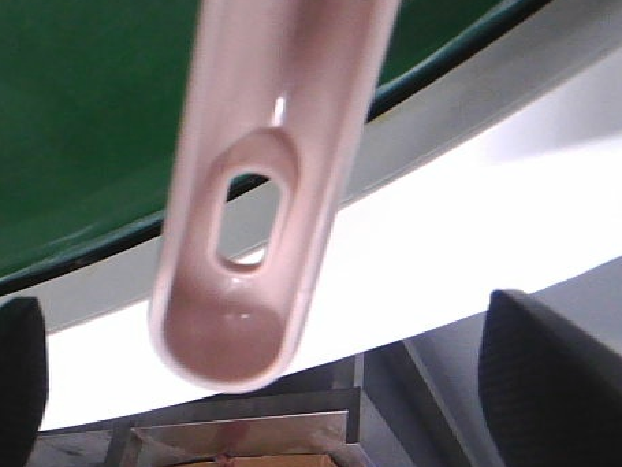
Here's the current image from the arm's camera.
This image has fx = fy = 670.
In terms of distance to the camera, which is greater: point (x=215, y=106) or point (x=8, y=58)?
Point (x=8, y=58), by depth.
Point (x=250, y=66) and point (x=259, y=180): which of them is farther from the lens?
Point (x=259, y=180) is the more distant one.
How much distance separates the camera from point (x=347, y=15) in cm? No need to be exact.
It's roughly 11 cm from the lens.
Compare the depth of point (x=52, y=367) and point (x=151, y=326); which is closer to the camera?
It's point (x=151, y=326).
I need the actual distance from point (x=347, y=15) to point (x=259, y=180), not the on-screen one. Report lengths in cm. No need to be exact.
The distance is about 11 cm.
